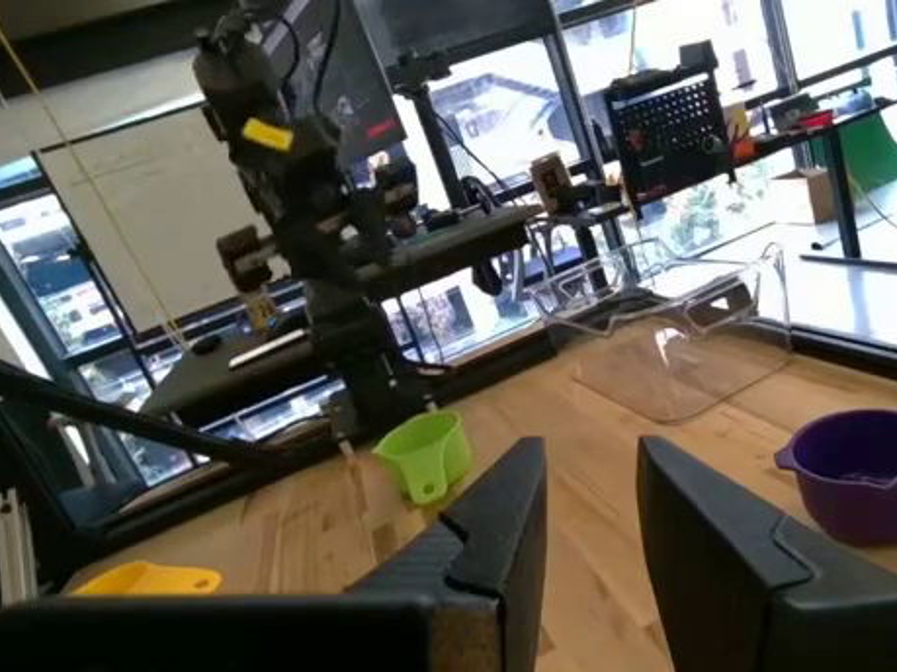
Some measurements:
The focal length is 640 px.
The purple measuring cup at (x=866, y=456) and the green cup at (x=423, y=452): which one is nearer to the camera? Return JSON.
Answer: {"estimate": "purple measuring cup"}
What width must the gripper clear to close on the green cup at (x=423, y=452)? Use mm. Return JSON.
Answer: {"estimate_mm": 70}
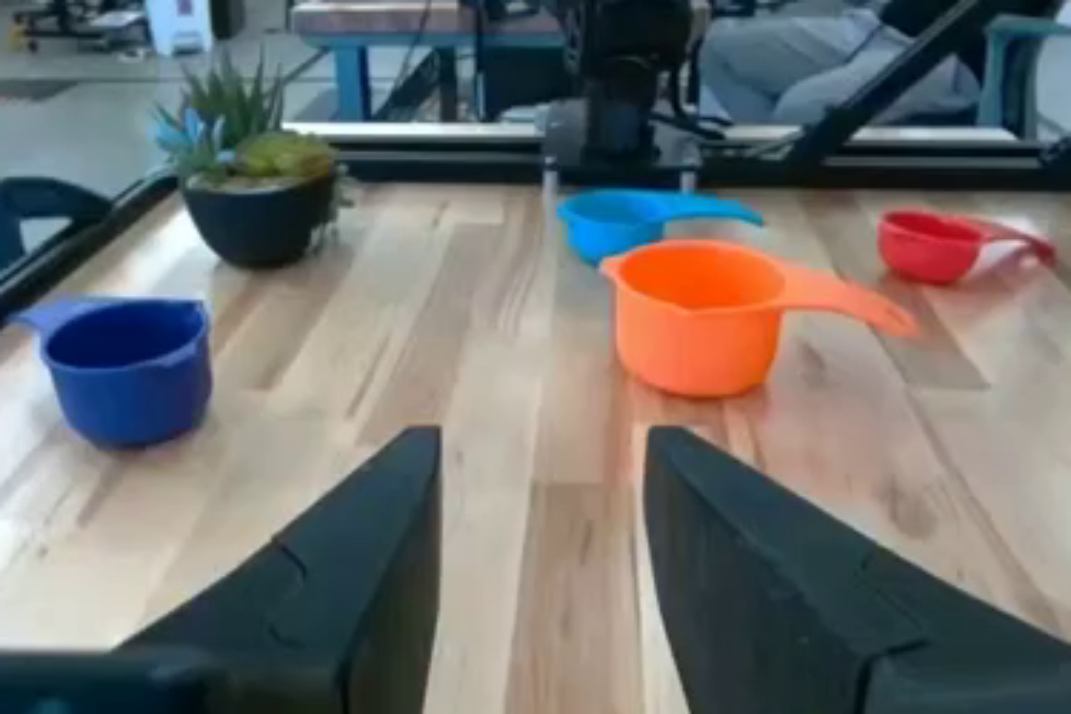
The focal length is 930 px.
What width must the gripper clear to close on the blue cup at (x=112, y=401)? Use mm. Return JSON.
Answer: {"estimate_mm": 69}
